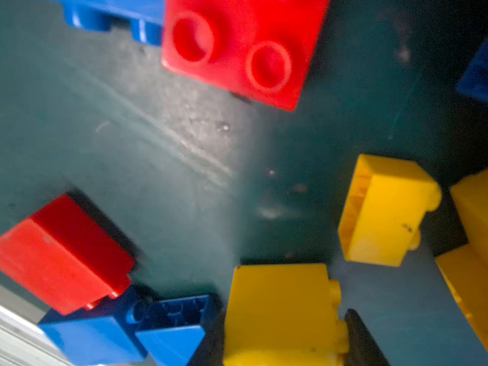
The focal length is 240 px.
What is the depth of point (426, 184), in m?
0.072
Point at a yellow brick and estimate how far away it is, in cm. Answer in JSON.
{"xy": [394, 192], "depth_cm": 7.3}
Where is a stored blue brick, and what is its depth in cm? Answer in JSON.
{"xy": [137, 4], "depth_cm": 5.3}
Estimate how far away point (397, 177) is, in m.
0.071
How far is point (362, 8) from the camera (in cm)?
6.5
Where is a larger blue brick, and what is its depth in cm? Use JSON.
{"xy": [171, 332], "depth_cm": 10.6}
